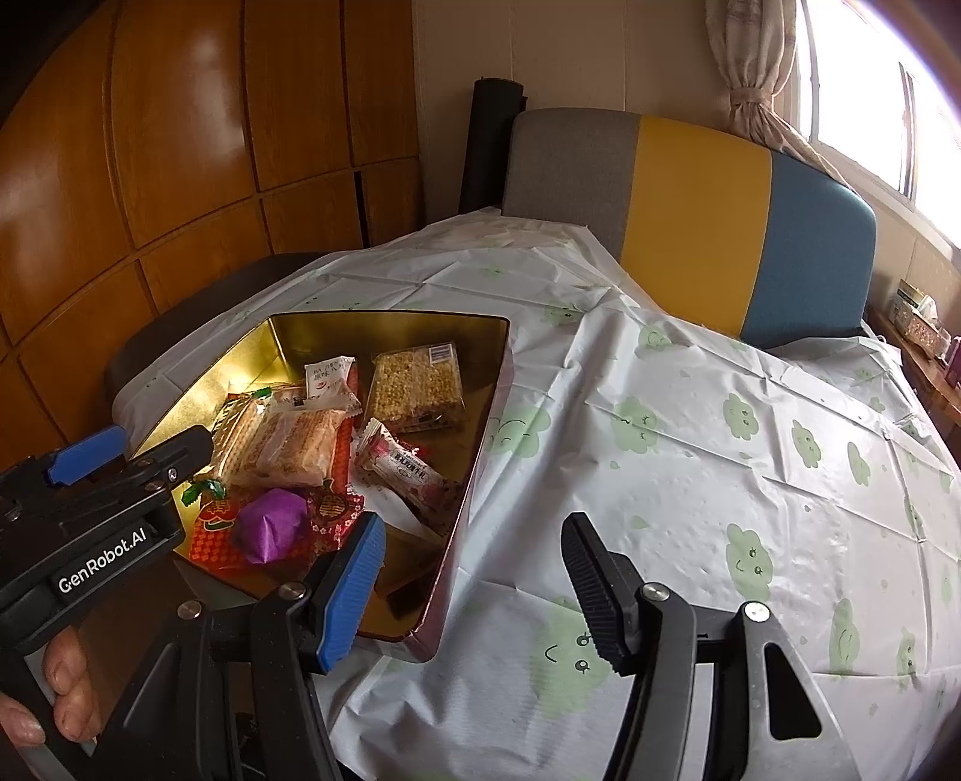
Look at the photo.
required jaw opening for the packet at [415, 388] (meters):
0.075
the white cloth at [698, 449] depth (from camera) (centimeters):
26.8
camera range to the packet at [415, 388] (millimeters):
288
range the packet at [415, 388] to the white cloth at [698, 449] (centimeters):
24.1
